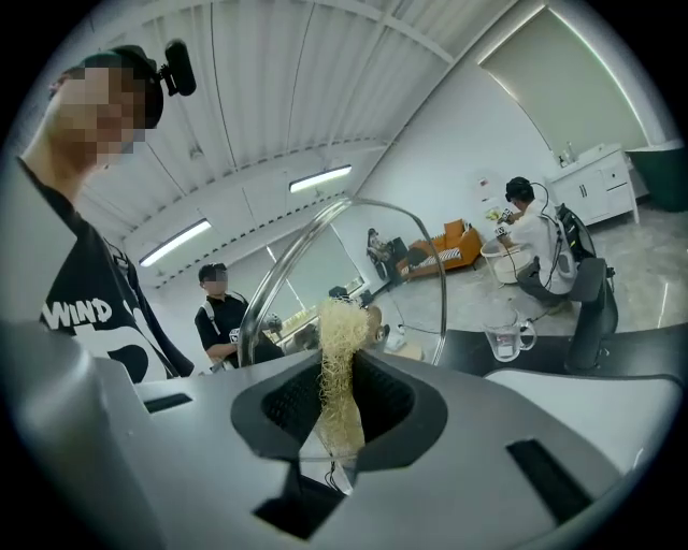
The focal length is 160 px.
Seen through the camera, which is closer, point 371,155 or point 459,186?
point 459,186

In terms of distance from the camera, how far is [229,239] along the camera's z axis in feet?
10.12

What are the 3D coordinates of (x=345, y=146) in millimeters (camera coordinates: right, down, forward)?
(60, -2099, 2312)

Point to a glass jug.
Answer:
(504, 338)

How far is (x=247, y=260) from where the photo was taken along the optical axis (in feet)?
11.78

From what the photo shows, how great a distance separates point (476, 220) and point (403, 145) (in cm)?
191.3

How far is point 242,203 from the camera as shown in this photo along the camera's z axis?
93.23 inches

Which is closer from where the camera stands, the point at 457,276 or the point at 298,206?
the point at 457,276

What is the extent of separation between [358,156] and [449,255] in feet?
8.54

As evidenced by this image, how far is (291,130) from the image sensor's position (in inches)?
62.92

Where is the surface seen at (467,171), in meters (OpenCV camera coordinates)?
(1.932, -1.564, 1.900)

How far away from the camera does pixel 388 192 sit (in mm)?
3440

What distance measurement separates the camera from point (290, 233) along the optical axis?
396.5cm

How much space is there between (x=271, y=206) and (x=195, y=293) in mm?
2637

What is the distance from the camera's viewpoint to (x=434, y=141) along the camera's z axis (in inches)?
79.75

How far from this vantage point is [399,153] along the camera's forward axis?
105.68 inches

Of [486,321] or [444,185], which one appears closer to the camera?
[486,321]

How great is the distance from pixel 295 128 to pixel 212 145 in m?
1.00
